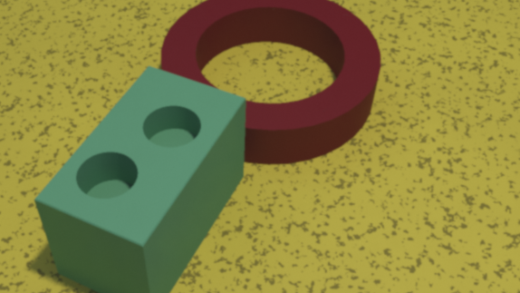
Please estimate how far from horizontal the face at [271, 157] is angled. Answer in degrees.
Approximately 90 deg.
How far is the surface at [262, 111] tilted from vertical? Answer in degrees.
Approximately 90 deg.
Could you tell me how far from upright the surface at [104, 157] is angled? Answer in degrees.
Approximately 1 deg.
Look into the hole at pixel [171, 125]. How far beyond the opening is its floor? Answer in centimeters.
Approximately 1.4 cm.
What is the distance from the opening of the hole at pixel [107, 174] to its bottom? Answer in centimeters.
Approximately 1.7 cm.
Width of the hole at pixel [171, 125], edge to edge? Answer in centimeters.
Approximately 2.4 cm.
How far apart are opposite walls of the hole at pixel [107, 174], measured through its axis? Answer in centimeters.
Approximately 2.4 cm.
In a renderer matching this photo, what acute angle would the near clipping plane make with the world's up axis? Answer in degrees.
Approximately 47 deg.
